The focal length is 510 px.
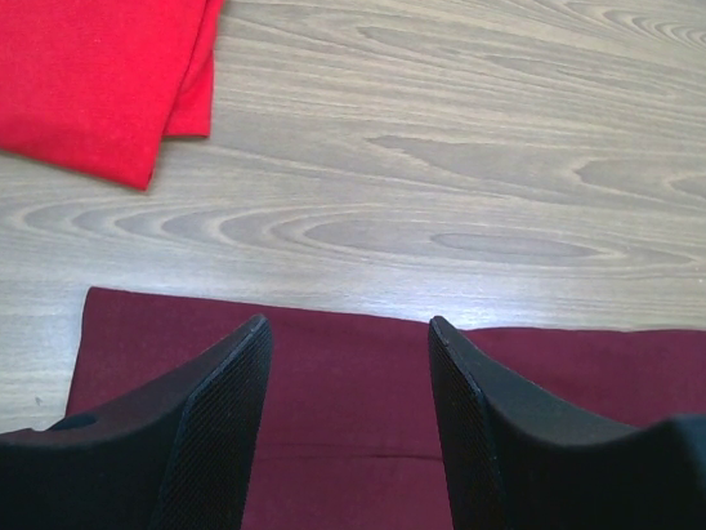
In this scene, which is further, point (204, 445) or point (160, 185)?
point (160, 185)

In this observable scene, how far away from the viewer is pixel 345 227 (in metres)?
0.361

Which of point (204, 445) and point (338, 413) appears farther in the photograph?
point (338, 413)

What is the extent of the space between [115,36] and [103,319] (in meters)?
0.175

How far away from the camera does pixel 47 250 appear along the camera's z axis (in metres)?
0.304

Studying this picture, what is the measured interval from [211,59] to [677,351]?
0.432 m

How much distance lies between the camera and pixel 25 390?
0.287 meters

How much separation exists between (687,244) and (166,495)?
1.664ft

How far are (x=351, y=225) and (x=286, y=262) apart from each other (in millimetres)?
54

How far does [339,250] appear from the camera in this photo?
35.6 cm

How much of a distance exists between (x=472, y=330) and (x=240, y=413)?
10.81 inches

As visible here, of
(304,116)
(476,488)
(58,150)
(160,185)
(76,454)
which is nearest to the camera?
(76,454)

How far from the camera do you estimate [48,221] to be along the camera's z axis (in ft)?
1.008

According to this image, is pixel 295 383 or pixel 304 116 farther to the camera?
pixel 304 116

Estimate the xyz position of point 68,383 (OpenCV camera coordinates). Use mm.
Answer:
(-164, 68, 294)

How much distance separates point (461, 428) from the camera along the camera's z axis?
0.307ft

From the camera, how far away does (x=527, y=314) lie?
0.388 meters

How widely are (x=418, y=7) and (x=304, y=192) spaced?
0.647 ft

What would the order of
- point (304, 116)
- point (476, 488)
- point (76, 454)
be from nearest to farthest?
point (76, 454), point (476, 488), point (304, 116)

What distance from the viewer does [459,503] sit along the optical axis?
0.097 meters

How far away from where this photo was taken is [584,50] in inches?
18.24

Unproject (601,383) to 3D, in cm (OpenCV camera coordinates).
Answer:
(19.3, 9.2, 38.5)

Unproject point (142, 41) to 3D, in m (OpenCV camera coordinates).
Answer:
(-0.133, -0.141, 0.320)
